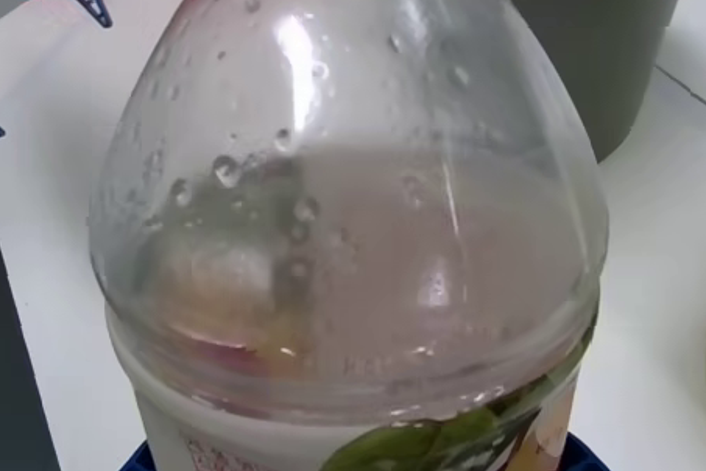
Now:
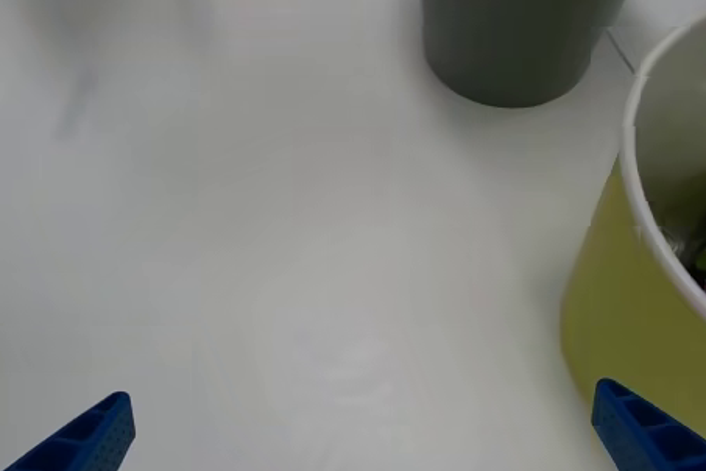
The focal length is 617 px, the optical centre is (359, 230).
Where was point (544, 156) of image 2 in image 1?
[627, 216]
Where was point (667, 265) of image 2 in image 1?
out of view
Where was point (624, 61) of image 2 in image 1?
[673, 83]
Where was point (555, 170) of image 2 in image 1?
[645, 228]
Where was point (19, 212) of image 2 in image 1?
[109, 444]
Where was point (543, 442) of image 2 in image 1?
out of view
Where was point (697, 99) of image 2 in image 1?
out of view
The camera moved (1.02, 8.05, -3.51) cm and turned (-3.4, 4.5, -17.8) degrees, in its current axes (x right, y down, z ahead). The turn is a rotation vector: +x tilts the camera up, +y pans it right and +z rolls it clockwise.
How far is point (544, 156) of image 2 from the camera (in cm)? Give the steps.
In image 1: (627, 216)
Lens distortion: small
With the camera's turn undone = (627, 216) rotated by (3.4, -4.5, 17.8) degrees = (569, 254)
Shift in y = 254 − 156 = 98 px
Pixels from centre = 254 − 230 = 24 px
Depth = (focal length × move down − pixels from centre × move ahead) ÷ shift = (617 × 8.05 − 24 × (-3.51)) ÷ 98 = (4966.85 − (-84.24)) ÷ 98 = 5051.09 ÷ 98 = 51.5 cm
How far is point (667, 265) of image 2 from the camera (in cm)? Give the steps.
In image 1: out of view, so can't triangulate
Depth by eye ≈ 22.9 cm
